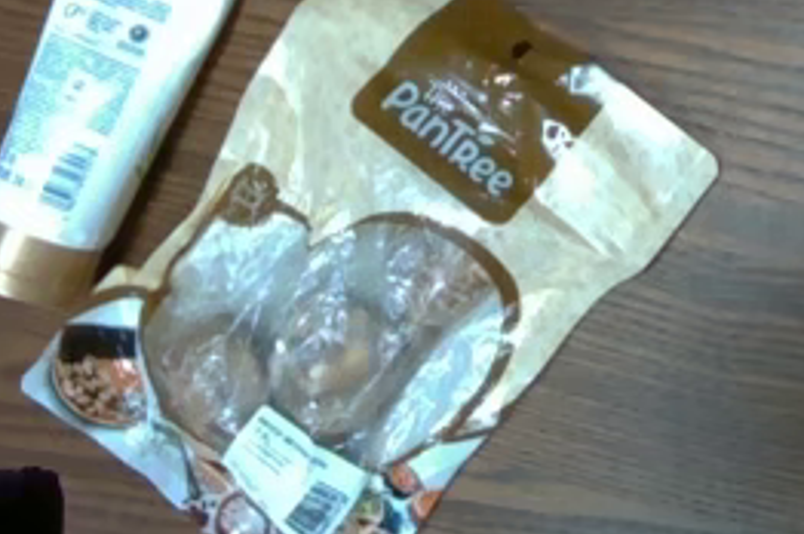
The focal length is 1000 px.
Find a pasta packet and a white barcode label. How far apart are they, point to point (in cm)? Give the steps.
Pasta packet: at (455, 182), depth ≈ 34.8 cm
White barcode label: at (305, 486), depth ≈ 36.5 cm
Offset in the image plane ≈ 12.6 cm
Depth offset = 36.5 - 34.8 = 1.7 cm
Straight-line distance = √(offset in the image plane² + depth offset²) = √(12.6² + 1.7²) = 12.7 cm
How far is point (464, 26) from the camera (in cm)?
36.1
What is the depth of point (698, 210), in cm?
34.3
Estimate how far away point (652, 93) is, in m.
0.350
